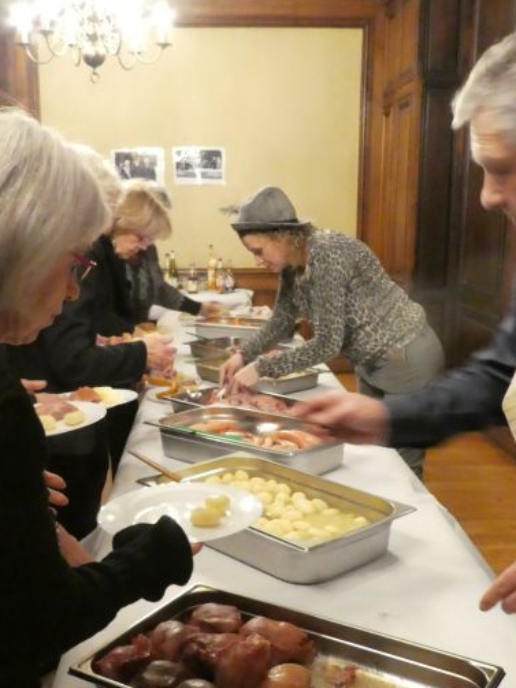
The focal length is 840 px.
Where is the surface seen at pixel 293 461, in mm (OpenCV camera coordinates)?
(81, 269, 1907)

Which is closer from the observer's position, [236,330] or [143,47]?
[236,330]

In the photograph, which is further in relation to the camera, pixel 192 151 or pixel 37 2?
pixel 192 151

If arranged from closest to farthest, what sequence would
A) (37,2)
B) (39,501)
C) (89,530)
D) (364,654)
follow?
(39,501) → (364,654) → (89,530) → (37,2)

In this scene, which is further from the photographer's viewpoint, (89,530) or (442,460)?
(442,460)

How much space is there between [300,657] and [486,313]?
3.93m

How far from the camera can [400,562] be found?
1500 mm

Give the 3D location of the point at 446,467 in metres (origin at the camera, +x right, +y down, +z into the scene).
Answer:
(0.99, 0.65, 4.41)

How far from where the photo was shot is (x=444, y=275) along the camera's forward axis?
5.46 meters

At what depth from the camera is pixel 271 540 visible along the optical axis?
4.57ft

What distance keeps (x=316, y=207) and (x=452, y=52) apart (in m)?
1.87

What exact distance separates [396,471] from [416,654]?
3.21ft

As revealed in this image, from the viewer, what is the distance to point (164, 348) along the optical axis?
9.17 feet

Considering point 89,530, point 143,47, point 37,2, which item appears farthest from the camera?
point 143,47

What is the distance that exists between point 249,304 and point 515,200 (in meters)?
3.95

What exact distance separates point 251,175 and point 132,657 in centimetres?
607

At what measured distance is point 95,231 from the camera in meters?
0.99

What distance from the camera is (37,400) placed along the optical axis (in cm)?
206

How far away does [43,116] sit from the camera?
6.75m

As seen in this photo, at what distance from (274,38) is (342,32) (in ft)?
1.75

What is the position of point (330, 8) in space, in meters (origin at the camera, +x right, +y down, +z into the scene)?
(0.55, -2.55, 6.62)

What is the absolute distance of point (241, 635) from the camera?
110cm

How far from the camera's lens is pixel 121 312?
11.2 feet
